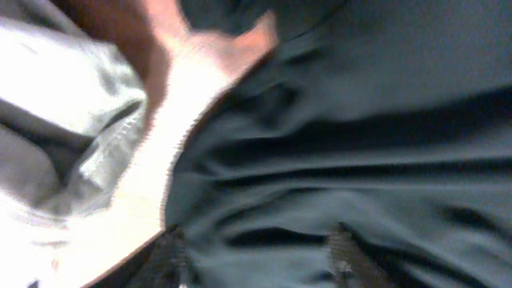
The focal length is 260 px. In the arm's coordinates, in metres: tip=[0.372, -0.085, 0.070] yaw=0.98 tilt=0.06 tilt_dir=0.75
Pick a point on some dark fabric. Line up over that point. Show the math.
Dark fabric: at (356, 138)
Going straight down, the gripper lands at: (249, 147)
Gap right in the image ≈ 0.065 m
Gap up in the image ≈ 0.005 m
Image right, in the arm's axes = (cos(yaw), sin(yaw)) = (cos(0.98), sin(0.98)) = (0.557, 0.830)
Image up, in the arm's axes = (-sin(yaw), cos(yaw)) = (-0.830, 0.557)
Move = gap right × image right + gap up × image up = 0.065 × (0.557, 0.830) + 0.005 × (-0.830, 0.557) = (0.032, 0.057) m
Target = tip + move = (0.372, -0.085) + (0.032, 0.057) = (0.404, -0.028) m
Distance to move = √(0.032² + 0.057²) = 0.065 m
Lined up already (within 0.02 m)? 0.065 ≥ 0.02, so no
